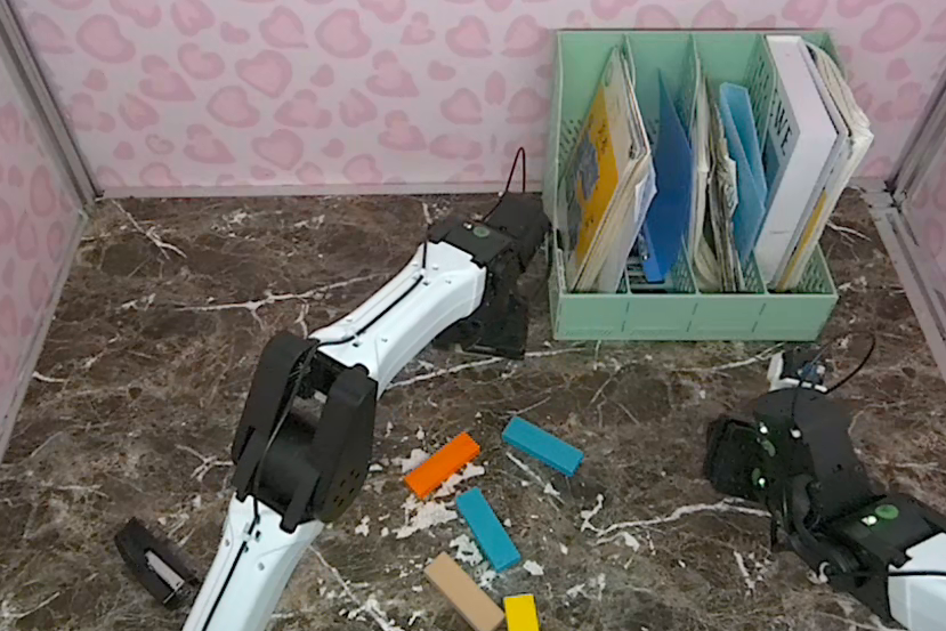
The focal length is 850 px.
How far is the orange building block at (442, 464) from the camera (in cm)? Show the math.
Edge pixels: (410, 490), (474, 439)
Actual span ≈ 9.2 cm
Apparent span = sqrt((474 - 410)^2 + (490 - 439)^2) = 82 px
Depth = focal length * actual span / apparent span = 850 * 9.2 / 82 = 95.4 cm
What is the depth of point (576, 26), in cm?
107.7
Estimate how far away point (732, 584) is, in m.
0.876
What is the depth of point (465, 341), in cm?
93.7
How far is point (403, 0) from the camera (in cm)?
105.1
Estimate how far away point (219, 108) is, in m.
1.168
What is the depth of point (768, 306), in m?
1.013
